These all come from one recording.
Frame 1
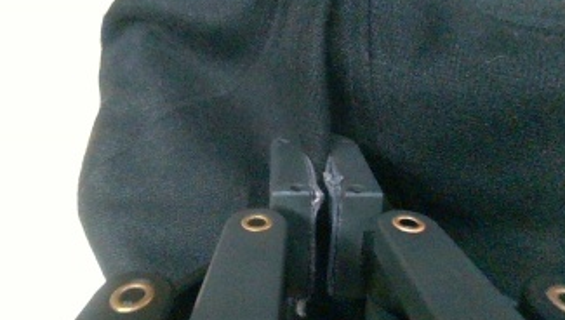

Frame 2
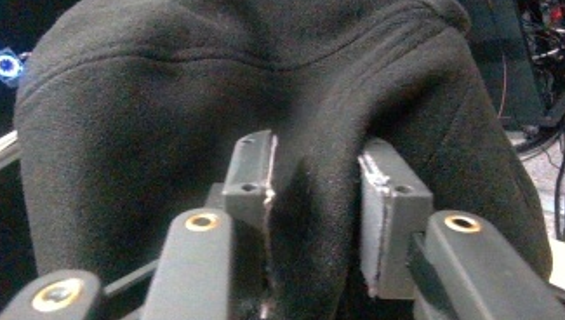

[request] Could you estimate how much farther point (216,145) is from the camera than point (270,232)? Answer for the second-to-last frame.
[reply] 72mm
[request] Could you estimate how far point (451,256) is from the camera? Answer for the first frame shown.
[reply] 65mm
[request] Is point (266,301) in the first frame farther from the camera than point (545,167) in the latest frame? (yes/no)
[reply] No
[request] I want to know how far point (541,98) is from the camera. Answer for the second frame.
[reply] 1485mm
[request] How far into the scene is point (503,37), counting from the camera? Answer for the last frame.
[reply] 1413mm
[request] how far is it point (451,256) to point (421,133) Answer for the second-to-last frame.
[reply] 54mm
